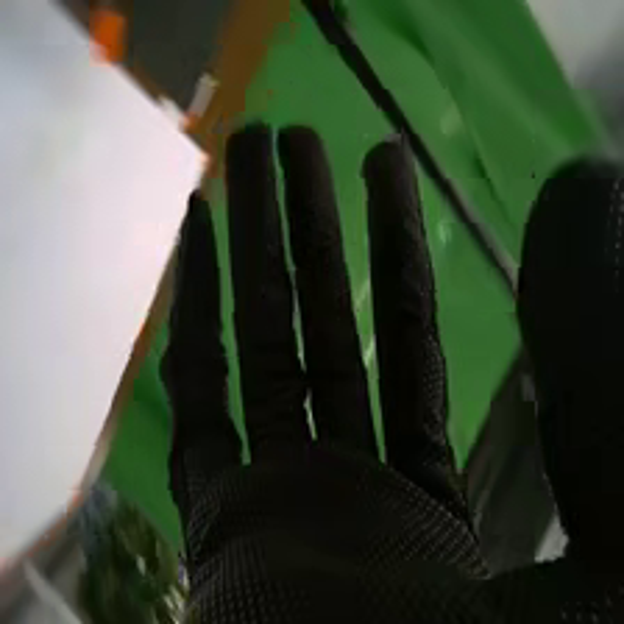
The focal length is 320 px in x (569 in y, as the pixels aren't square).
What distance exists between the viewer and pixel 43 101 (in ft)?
0.527

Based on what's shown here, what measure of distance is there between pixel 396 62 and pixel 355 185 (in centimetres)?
33.5

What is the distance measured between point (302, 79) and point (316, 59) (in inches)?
2.91

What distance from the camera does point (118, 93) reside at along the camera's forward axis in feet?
0.683

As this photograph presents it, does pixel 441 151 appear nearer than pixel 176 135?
No

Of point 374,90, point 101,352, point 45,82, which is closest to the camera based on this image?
point 45,82

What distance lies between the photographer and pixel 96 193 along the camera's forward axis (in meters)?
0.222

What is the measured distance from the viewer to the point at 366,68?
1.452 ft

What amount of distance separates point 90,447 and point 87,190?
0.247m

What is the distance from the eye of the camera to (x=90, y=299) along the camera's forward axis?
26.0 centimetres

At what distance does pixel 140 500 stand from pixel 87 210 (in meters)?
1.318

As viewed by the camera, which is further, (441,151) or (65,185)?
(441,151)

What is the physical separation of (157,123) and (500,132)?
1528mm

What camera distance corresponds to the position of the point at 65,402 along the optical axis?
0.286m

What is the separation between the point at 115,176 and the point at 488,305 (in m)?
1.540

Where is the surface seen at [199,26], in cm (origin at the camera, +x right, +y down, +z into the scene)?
(-9.8, -13.5, 26.5)

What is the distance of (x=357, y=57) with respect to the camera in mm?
441

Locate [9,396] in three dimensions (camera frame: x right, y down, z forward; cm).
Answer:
(-21.4, 3.4, 21.9)

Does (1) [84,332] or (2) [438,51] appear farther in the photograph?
(2) [438,51]

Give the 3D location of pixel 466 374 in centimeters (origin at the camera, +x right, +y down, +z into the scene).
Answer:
(70.9, 17.1, 146.6)

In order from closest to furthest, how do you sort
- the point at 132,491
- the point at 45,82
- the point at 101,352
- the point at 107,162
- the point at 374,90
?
the point at 45,82, the point at 107,162, the point at 101,352, the point at 374,90, the point at 132,491

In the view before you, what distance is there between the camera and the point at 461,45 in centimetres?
131.5

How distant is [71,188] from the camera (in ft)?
0.650
